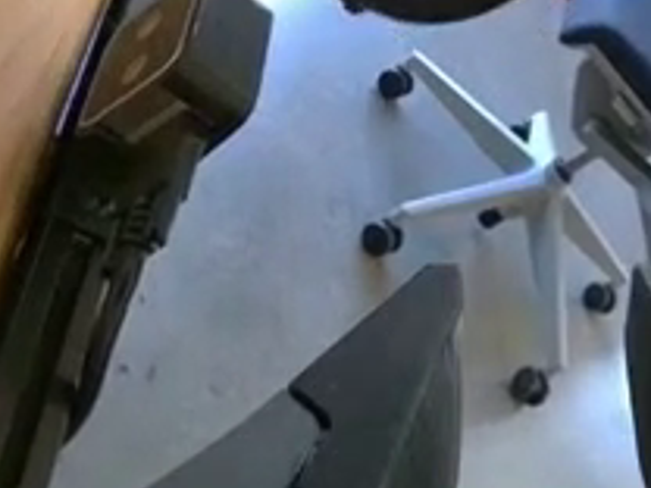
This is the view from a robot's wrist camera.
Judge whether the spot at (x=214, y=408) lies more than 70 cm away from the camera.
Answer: yes
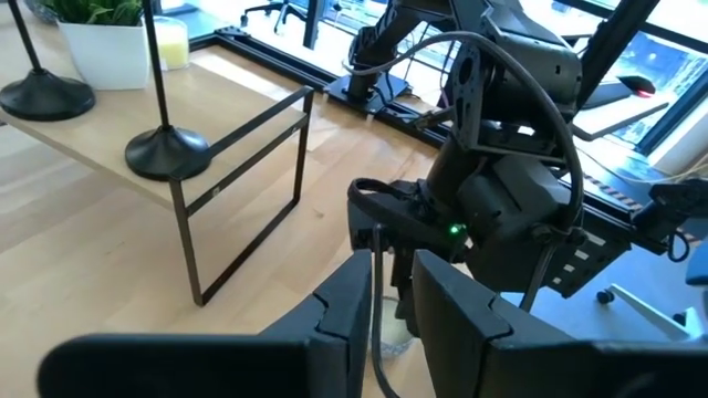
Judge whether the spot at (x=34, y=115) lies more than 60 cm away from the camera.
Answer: no
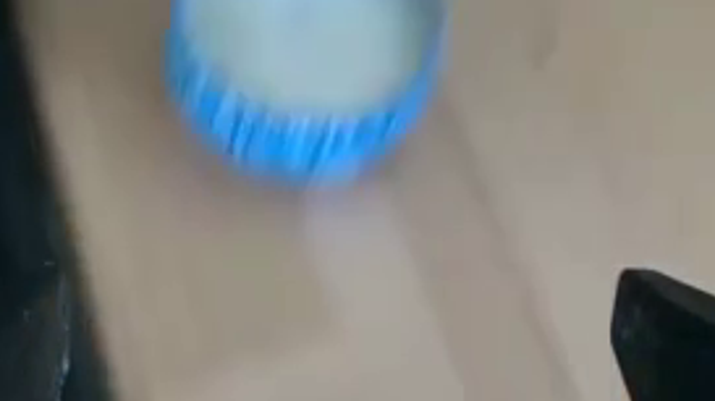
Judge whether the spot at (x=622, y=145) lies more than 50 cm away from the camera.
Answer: no
